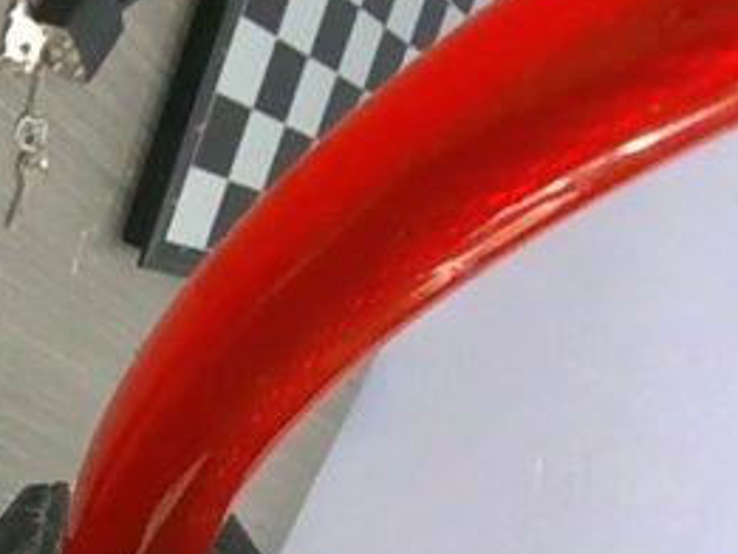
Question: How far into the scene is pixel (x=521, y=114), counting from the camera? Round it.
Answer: ~7 centimeters

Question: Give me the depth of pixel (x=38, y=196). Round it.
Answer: ~50 centimeters

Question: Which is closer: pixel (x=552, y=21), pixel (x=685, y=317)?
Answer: pixel (x=552, y=21)

